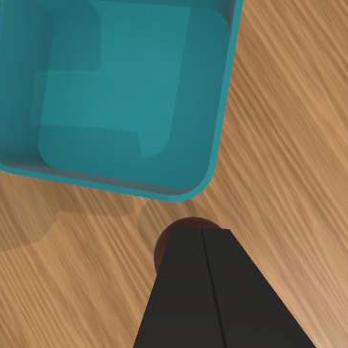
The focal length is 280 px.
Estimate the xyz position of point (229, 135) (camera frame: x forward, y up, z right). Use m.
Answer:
(0.169, 0.023, 0.033)

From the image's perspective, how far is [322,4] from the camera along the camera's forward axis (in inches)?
6.41

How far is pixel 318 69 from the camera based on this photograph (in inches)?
6.43

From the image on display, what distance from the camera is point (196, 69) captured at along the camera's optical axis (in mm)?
168

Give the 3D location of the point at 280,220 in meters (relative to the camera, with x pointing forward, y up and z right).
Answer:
(0.166, -0.027, 0.061)

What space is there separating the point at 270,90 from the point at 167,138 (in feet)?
0.215

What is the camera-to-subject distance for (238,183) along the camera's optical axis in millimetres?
169

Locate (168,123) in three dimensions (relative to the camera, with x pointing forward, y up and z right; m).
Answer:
(0.170, 0.030, -0.003)

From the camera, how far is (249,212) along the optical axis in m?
0.168

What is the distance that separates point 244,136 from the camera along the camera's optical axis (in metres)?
0.168

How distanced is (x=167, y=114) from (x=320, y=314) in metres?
0.145

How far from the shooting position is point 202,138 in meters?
0.168

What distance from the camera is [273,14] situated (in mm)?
166

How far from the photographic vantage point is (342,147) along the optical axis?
162mm
